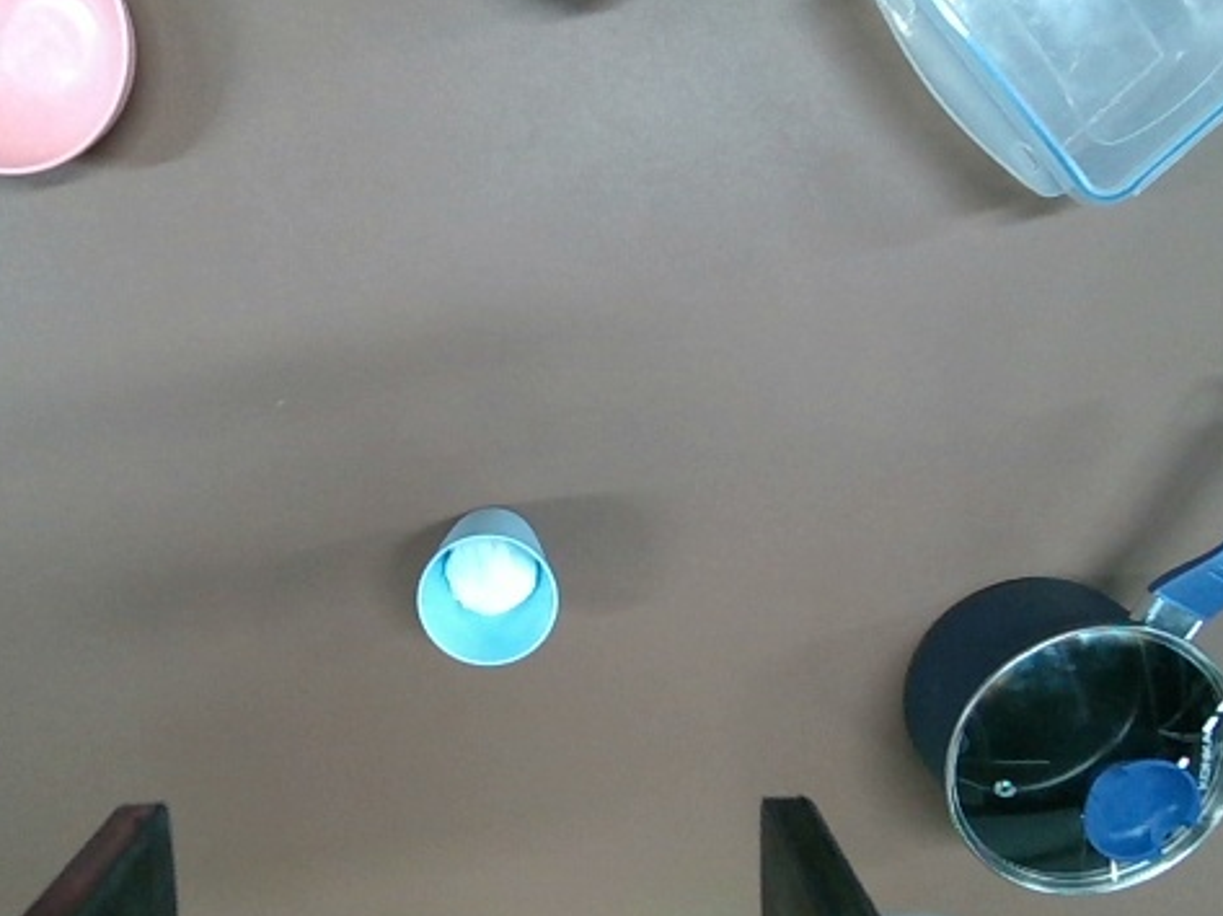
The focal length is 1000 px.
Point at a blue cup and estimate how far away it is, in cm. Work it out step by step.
Position in the image: (487, 593)
Edge pixels: (442, 545), (541, 643)
Size in the image = sqrt((541 - 442)^2 + (643 - 545)^2) = 139 px
True size ≈ 8.4 cm
Distance from the camera = focal length * true size / size in the image = 1000 * 8.4 / 139 = 60.4 cm
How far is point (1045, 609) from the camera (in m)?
0.586
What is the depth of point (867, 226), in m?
0.574
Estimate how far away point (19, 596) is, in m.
0.628
